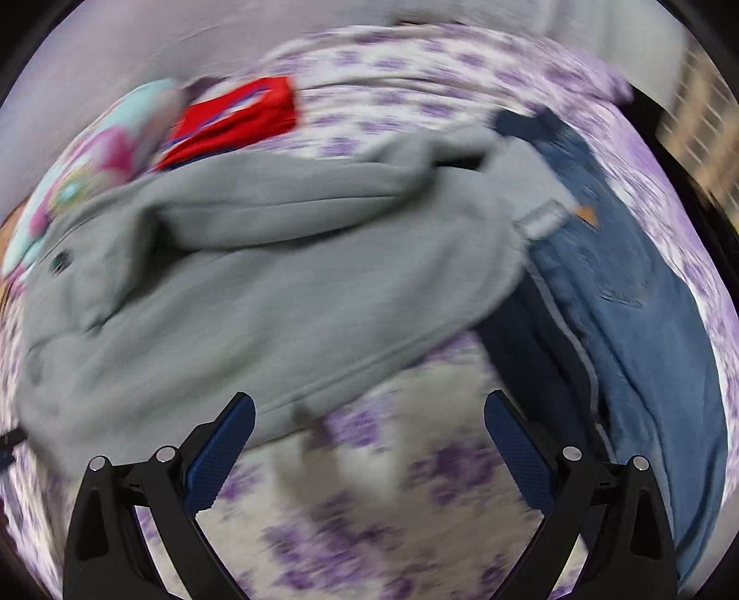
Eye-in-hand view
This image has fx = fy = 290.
### Depth check: is the spot at [337, 461] in front of the dark garment at [530, 350] from the camera's point of view?
Yes.

### How much distance separates the camera from the spot at [325, 181]? (in centimeters) Number only.
18.0

### Find the depth of the spot at [338, 225]. (in centimeters) Number only.
20.8

